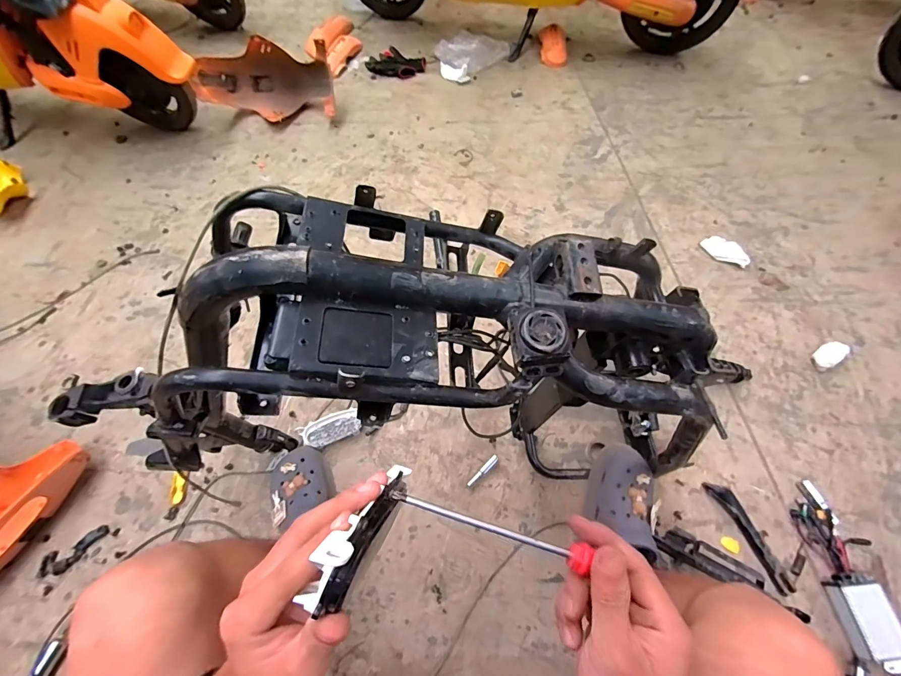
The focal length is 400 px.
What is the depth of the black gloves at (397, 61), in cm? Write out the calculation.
Endpoints: (364, 62), (425, 70)
Physical span ≈ 24.1 cm
Apparent span = √((425 − 364)² + (70 − 62)²) = 62 px
Distance from the camera = focal length × physical span / apparent span = 400 × 24.1 / 62 = 155.5 cm
